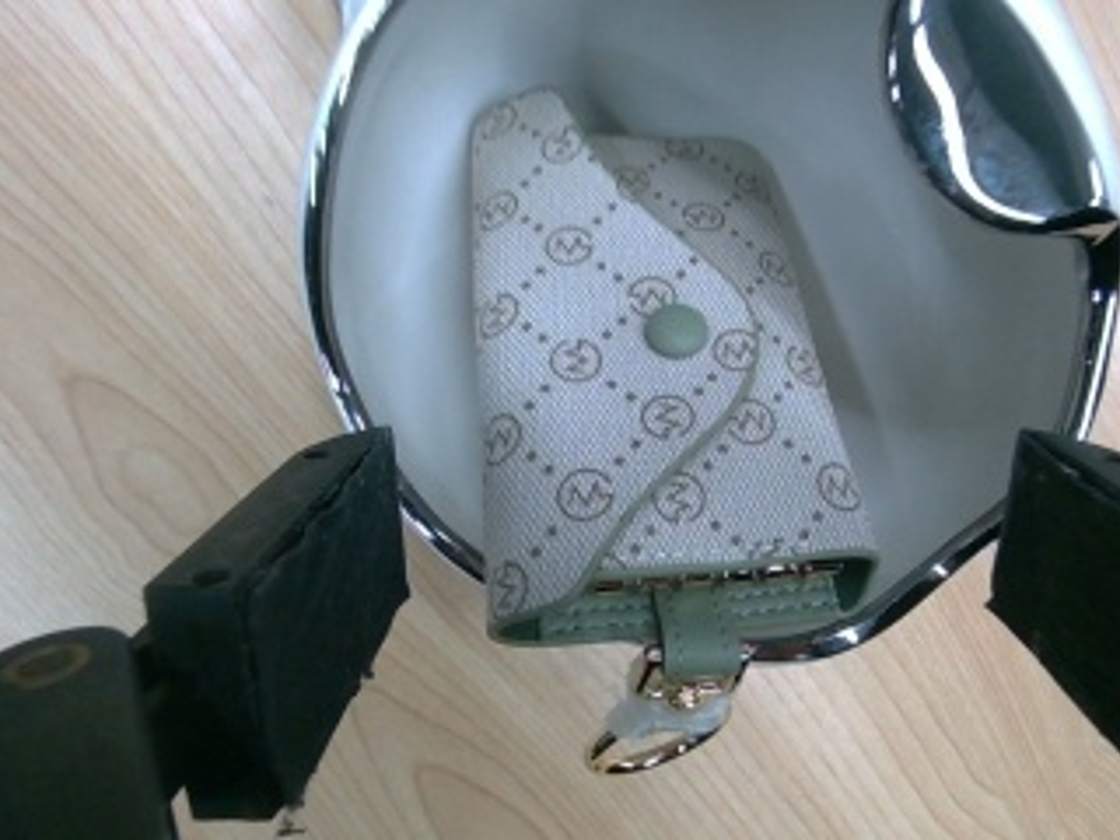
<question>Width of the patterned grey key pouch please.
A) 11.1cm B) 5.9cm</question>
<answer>B) 5.9cm</answer>
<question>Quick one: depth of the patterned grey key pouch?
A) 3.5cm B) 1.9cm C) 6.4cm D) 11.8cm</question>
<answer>D) 11.8cm</answer>
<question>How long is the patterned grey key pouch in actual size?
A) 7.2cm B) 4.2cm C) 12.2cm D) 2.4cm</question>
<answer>C) 12.2cm</answer>
